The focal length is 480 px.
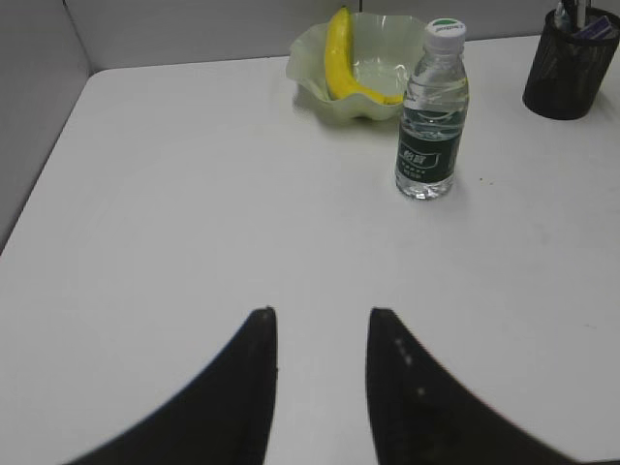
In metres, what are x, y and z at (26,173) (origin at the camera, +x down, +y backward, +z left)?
(-0.044, -0.531, 0.313)

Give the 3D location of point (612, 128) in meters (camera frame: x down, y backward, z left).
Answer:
(-0.098, -0.549, -0.346)

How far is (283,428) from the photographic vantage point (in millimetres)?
339

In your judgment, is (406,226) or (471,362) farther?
(406,226)

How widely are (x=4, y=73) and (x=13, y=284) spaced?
0.742 feet

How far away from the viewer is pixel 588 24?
21.10 inches

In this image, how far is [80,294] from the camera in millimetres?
430

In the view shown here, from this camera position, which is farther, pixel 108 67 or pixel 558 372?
pixel 108 67

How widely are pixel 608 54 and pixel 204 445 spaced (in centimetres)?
58.8

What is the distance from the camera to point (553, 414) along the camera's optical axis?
0.336 meters

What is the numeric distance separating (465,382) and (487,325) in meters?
0.054

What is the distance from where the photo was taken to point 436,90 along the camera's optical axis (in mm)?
399

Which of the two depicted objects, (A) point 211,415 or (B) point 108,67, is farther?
(B) point 108,67

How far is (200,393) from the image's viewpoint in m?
0.079

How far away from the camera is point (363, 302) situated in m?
0.407

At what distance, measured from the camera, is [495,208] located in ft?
1.553

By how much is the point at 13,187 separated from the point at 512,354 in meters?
0.506
